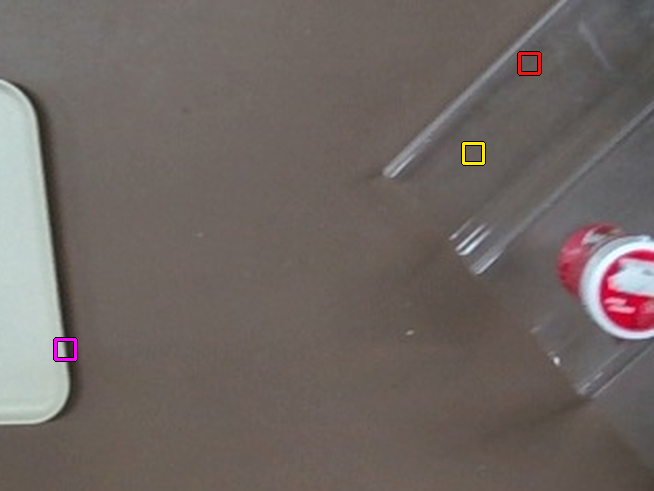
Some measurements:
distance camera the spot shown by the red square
0.578 meters
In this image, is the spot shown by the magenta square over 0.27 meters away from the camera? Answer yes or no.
yes
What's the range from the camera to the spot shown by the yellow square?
0.589 meters
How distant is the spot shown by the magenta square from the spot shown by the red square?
0.409 meters
